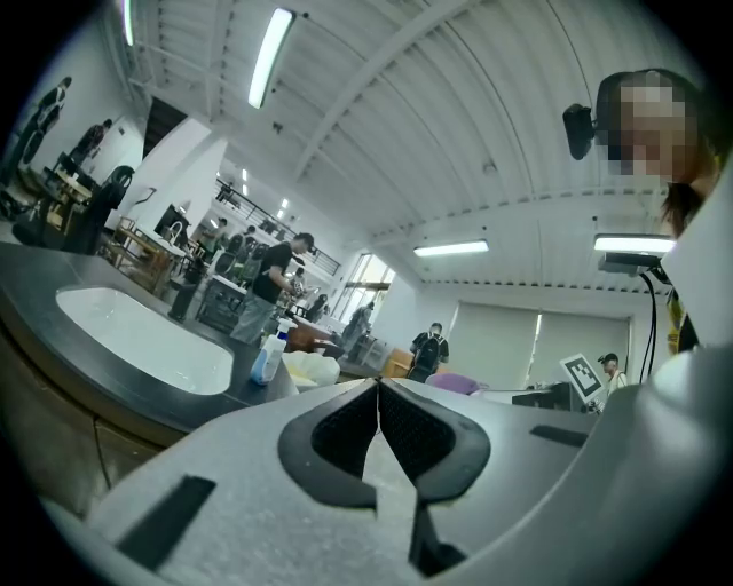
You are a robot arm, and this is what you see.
Where in the image do you see a soap dispenser, and how far from the camera (in m)?
267,357, 0.36 m

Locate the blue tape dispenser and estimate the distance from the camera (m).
Not in frame.

Camera distance of pixel 379,215? Measure in m. Just the number.
2.94

